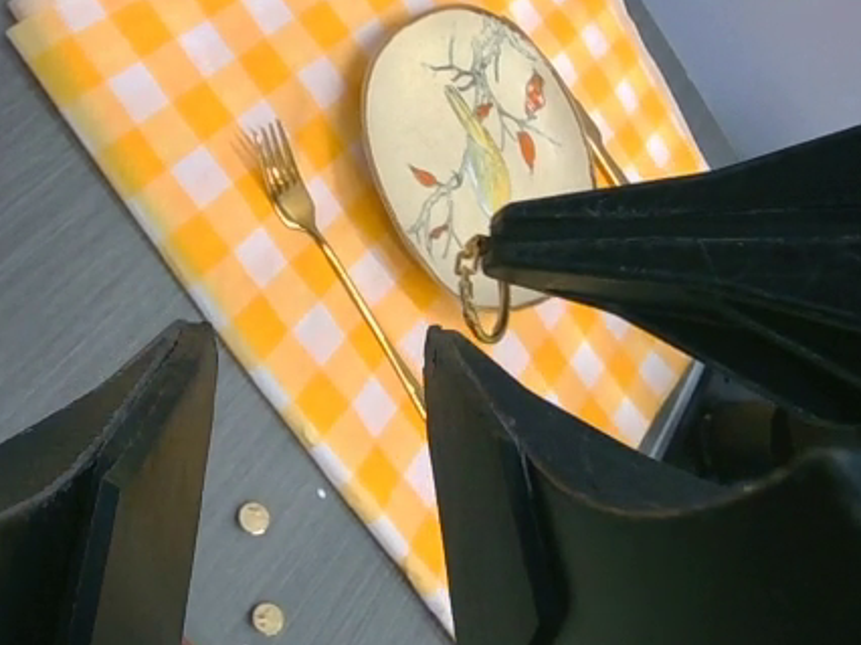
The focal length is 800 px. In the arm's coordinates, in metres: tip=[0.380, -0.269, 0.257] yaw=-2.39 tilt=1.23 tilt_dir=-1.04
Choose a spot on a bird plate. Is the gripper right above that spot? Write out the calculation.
Bird plate: at (473, 130)
Spot straight below the gripper: (29, 414)
Offset right in the image ~ 0.257 m
Offset up in the image ~ 0.190 m
Image right, in the arm's axes = (cos(yaw), sin(yaw)) = (cos(-2.39), sin(-2.39)) = (-0.731, -0.683)
Image up, in the arm's axes = (-sin(yaw), cos(yaw)) = (0.683, -0.731)
Move = offset right * image right + offset up * image up = 0.257 * (-0.731, -0.683) + 0.190 * (0.683, -0.731) = (-0.058, -0.314) m
Target = tip + move = (0.380, -0.269) + (-0.058, -0.314) = (0.322, -0.583) m
Distance to move = sqrt((-0.058)**2 + (-0.314)**2) = 0.319 m
Lined up (within 0.02 m)? 0.319 >= 0.02, so no
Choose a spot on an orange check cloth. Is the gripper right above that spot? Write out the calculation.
Orange check cloth: at (207, 19)
Spot straight below the gripper: (29, 414)
Offset right in the image ~ 0.069 m
Offset up in the image ~ 0.212 m
Image right, in the arm's axes = (cos(yaw), sin(yaw)) = (cos(-2.39), sin(-2.39)) = (-0.731, -0.683)
Image up, in the arm's axes = (-sin(yaw), cos(yaw)) = (0.683, -0.731)
Move = offset right * image right + offset up * image up = 0.069 * (-0.731, -0.683) + 0.212 * (0.683, -0.731) = (0.094, -0.202) m
Target = tip + move = (0.380, -0.269) + (0.094, -0.202) = (0.474, -0.471) m
Distance to move = sqrt(0.094**2 + (-0.202)**2) = 0.223 m
Lined up (within 0.02 m)? 0.223 >= 0.02, so no
